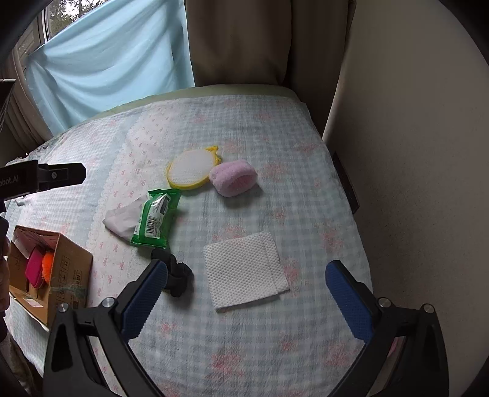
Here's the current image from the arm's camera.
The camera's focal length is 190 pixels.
In standard pixel coordinates, does the green wipes pack have a larger x-coordinate than the pink fluffy roll?
=> no
If this photo were flipped left to right, which half would the green wipes pack appear in, right or left?
=> right
Drag the grey cloth at (122, 218) horizontally toward the nearest side edge of the frame. Which of its sides is at the front, right or left?
=> left
